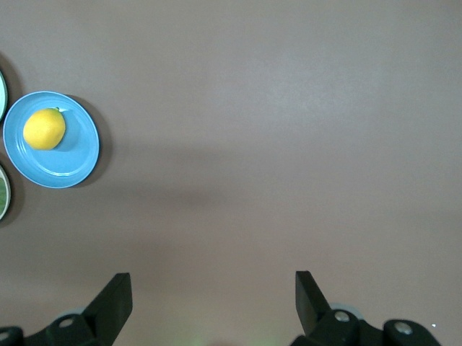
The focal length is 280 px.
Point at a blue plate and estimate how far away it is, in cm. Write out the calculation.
Location: (60, 167)
Opposite edges: (14, 103), (87, 175)
Size in the image = √((87 − 14)² + (175 − 103)²) = 103 px
Actual size ≈ 19.9 cm
Distance from the camera = focal length × actual size ÷ size in the image = 280 × 19.9 ÷ 103 = 54.1 cm
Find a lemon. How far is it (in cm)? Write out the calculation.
Location: (44, 130)
Opposite edges: (44, 109), (44, 149)
Size in the image = 149 − 109 = 40 px
Actual size ≈ 7.8 cm
Distance from the camera = focal length × actual size ÷ size in the image = 280 × 7.8 ÷ 40 = 54.6 cm
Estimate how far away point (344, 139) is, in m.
0.561
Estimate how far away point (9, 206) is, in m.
0.621
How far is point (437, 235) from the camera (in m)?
0.591
